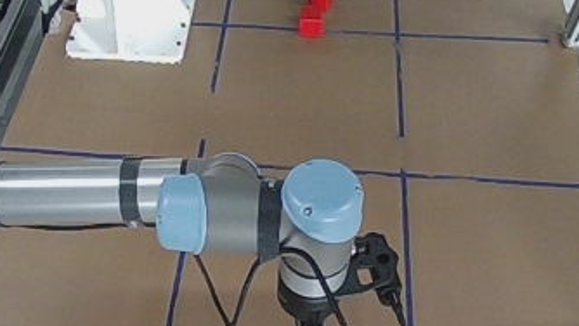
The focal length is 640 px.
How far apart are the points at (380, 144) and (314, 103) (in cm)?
17.1
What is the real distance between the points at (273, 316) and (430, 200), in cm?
37.8
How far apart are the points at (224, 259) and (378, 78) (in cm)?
54.2
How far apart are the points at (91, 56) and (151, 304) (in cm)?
62.1
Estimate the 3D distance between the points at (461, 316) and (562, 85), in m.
0.608
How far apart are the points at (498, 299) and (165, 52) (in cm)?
85.4
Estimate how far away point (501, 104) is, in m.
1.346
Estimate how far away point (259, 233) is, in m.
0.596
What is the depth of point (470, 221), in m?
1.182
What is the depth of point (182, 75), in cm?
139.0
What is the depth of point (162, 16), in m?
1.423
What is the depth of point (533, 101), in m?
1.352
